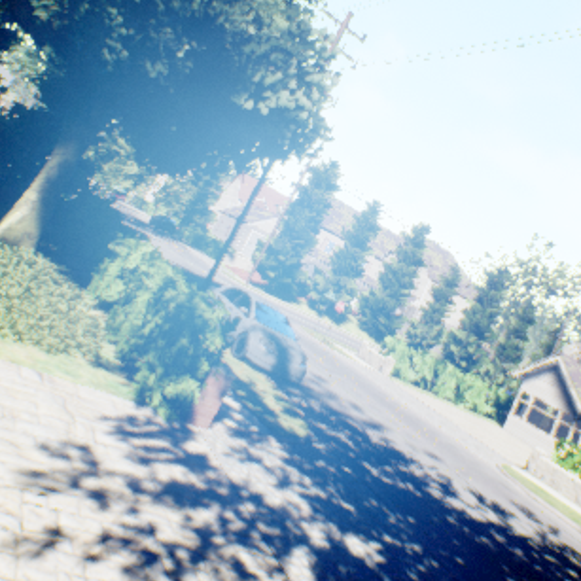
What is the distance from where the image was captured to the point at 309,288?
53.9m

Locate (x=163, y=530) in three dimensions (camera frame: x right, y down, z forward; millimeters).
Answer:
(-1229, 2359, 6755)

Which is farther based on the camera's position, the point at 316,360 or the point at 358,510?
the point at 316,360

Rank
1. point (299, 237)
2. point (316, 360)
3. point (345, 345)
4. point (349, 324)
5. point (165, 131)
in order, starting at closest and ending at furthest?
point (165, 131), point (316, 360), point (345, 345), point (299, 237), point (349, 324)

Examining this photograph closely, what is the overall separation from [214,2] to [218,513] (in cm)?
987

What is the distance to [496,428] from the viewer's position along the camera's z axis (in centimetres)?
3423

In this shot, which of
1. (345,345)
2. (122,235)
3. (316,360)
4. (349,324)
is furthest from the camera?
(349,324)

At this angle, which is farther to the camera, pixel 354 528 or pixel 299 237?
pixel 299 237

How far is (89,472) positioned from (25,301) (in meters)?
6.16

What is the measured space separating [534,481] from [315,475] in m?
13.8

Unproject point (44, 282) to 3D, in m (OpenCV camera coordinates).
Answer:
(-5.52, -0.29, 14.67)

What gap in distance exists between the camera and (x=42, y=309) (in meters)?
12.3

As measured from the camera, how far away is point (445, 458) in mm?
17957

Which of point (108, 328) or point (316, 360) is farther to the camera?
point (316, 360)

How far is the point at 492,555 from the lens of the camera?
11.1 m

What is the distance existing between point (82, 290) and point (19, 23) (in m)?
7.52

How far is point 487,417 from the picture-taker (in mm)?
38441

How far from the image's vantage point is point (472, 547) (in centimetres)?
1097

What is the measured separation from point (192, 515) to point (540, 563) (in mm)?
8084

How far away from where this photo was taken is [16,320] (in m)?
10.9

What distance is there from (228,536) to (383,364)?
2581 centimetres

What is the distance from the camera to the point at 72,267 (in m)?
18.5

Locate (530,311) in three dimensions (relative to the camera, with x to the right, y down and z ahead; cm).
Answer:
(2498, 206, 6135)
